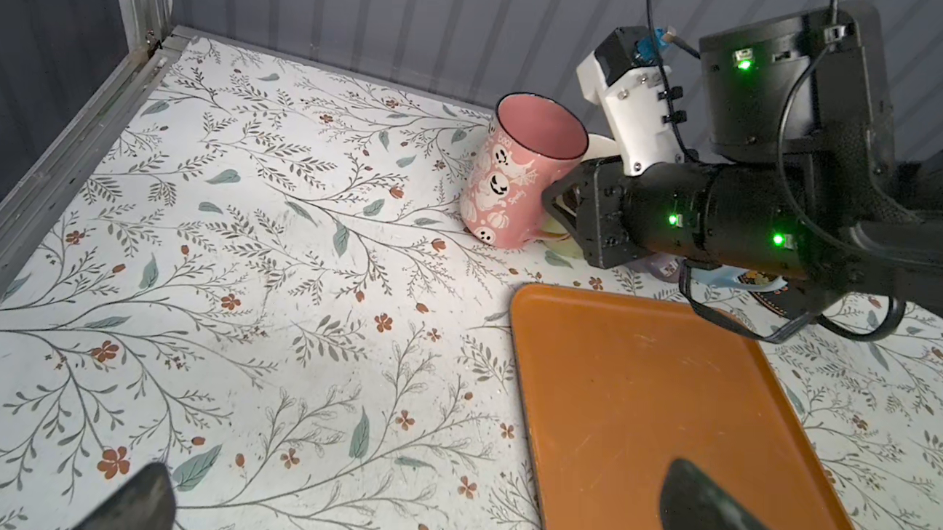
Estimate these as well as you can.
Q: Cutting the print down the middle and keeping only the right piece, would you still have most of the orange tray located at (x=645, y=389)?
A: yes
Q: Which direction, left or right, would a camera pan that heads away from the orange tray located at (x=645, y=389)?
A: left
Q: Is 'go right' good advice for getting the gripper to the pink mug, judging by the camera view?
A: yes
